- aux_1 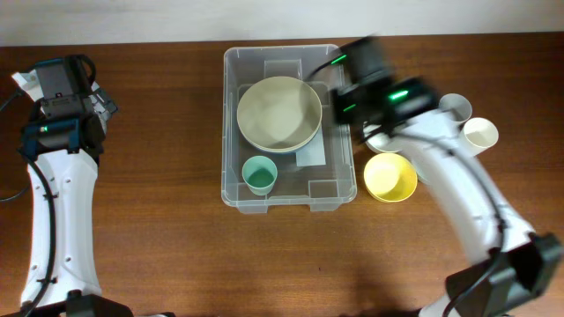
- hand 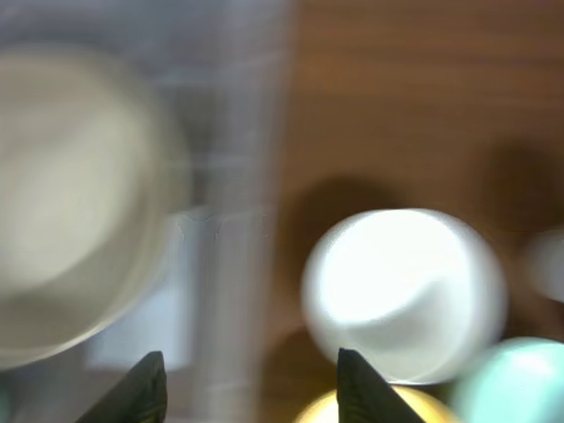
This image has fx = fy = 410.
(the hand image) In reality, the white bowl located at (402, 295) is 16.4 cm wide.
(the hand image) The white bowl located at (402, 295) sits 32.5 cm from the camera.
